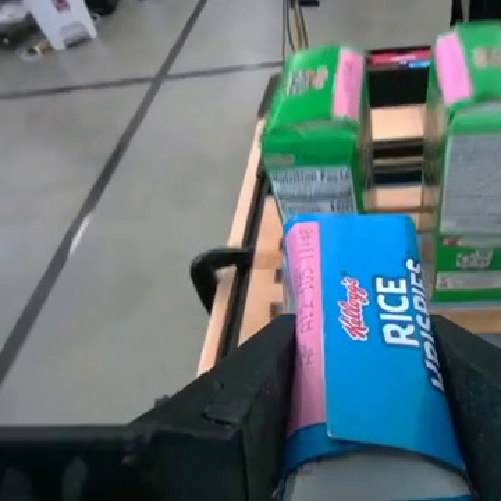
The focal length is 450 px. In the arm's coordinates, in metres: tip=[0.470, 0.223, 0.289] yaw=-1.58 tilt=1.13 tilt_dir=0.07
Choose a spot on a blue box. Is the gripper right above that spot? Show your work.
Blue box: at (366, 341)
Going straight down, the gripper lands at: (361, 333)
Error right in the picture ≈ 0.002 m
Error up in the picture ≈ -0.012 m
Picture right, in the arm's axes = (cos(yaw), sin(yaw)) = (cos(-1.58), sin(-1.58)) = (-0.009, -1.000)
Picture up, in the arm's axes = (-sin(yaw), cos(yaw)) = (1.000, -0.009)
Move = error right × picture right + error up × picture up = 0.002 × (-0.009, -1.000) + (-0.012) × (1.000, -0.009) = (-0.012, -0.002) m
Goal = tip + move = (0.470, 0.223) + (-0.012, -0.002) = (0.458, 0.221) m
Distance to move = √((-0.012)² + (-0.002)²) = 0.012 m
Lined up (within 0.02 m)? 0.012 < 0.02, so yes
